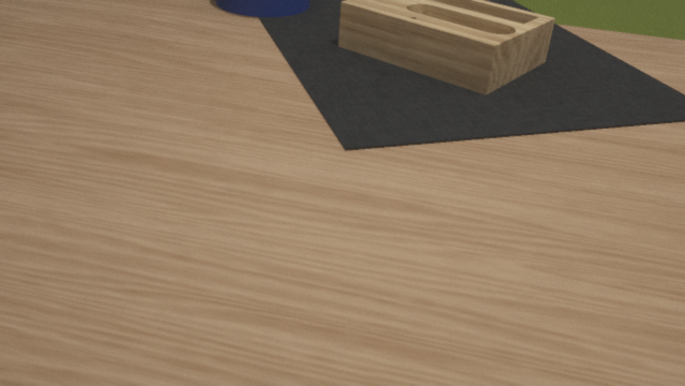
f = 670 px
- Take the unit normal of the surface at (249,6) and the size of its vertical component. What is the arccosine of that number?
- roughly 90 deg
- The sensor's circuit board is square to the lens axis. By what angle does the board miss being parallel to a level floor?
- roughly 59 deg
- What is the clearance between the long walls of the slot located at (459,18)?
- roughly 3.6 cm
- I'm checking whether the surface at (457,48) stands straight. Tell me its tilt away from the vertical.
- roughly 0 deg
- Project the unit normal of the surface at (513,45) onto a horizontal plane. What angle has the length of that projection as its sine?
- roughly 90 deg
